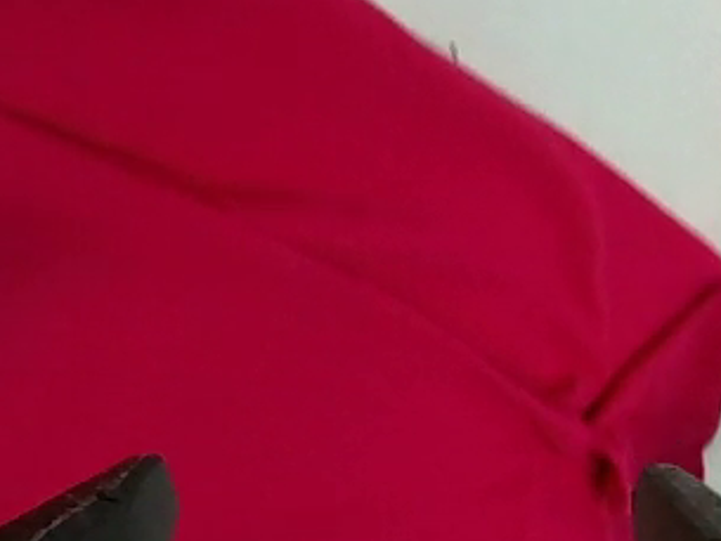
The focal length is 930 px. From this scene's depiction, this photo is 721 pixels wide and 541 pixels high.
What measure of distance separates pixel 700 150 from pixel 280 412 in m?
0.28

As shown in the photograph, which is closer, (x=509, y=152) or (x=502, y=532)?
(x=509, y=152)

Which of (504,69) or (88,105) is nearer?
(88,105)

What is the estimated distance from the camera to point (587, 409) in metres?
0.44

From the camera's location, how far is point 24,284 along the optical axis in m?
0.21

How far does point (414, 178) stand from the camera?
11.64 inches

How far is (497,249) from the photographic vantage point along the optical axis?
13.47 inches

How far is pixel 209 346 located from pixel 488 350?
142 mm

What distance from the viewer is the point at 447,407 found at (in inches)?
13.97

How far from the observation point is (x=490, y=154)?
1.047 ft

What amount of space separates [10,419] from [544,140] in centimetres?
20.5

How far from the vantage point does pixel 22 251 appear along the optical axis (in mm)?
209

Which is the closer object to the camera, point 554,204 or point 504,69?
point 504,69

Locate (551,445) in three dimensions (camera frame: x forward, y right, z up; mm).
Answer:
(423, 90, -82)

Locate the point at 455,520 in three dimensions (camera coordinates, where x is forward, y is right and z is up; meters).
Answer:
(0.389, 0.041, -0.108)

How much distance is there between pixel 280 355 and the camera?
0.915ft

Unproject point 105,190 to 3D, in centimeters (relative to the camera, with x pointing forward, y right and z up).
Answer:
(21.9, -5.8, 1.8)

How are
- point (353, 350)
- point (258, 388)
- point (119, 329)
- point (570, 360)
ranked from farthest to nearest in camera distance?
point (570, 360), point (353, 350), point (258, 388), point (119, 329)

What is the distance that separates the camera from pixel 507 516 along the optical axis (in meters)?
0.42

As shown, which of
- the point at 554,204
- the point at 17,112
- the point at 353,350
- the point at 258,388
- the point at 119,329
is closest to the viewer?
the point at 17,112

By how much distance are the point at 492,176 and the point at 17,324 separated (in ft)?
0.56
